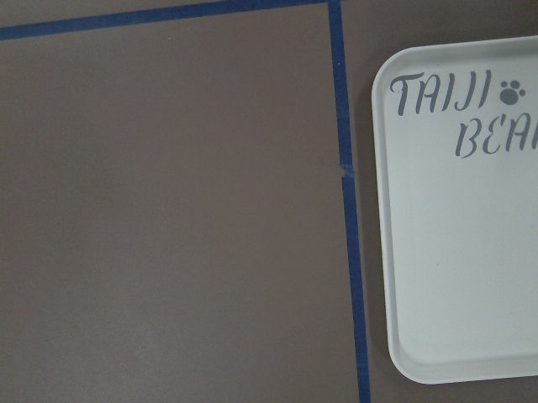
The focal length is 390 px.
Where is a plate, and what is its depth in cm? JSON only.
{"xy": [463, 251], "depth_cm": 31.4}
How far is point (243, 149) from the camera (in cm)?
31.4
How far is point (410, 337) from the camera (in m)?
0.323
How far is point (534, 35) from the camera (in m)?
0.289
